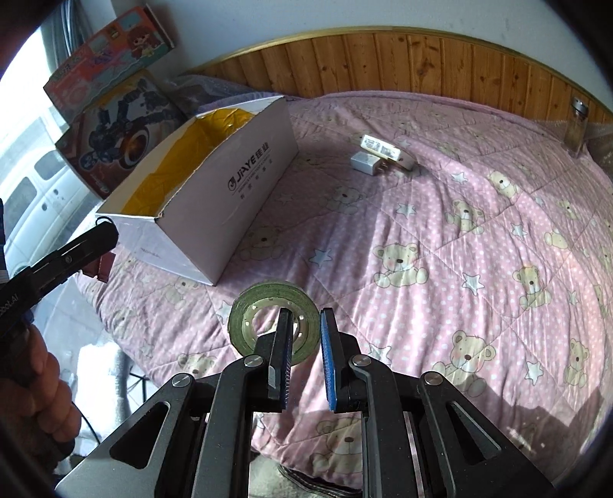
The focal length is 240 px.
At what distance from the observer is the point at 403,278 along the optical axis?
233 millimetres

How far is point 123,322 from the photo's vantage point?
0.902 ft

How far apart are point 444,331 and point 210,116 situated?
53.8 centimetres

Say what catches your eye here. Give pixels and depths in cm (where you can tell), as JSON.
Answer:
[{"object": "small labelled box", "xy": [383, 148], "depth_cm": 31.0}, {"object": "glass jar", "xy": [575, 130]}, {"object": "pink quilt", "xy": [441, 238], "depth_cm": 24.4}, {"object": "white charger", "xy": [364, 163], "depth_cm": 33.6}, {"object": "green tape roll", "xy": [249, 310], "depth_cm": 12.0}]

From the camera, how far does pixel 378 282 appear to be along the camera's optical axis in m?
0.235

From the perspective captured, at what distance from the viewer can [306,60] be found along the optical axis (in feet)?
1.789

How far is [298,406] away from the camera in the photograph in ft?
0.579

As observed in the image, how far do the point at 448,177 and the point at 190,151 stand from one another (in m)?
0.499

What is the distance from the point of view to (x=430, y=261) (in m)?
0.234

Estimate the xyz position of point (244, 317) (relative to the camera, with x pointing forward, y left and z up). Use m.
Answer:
(0.122, 0.032, -0.035)

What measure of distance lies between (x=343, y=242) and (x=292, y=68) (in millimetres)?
657

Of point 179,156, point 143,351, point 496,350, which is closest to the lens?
point 496,350

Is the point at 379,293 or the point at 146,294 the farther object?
the point at 146,294

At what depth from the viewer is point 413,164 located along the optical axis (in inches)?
12.86

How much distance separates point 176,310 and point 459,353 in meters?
0.325

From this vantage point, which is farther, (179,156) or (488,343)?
(179,156)

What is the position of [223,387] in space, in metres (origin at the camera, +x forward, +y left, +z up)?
(0.063, 0.025, -0.042)

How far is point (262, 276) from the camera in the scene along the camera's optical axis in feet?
0.893
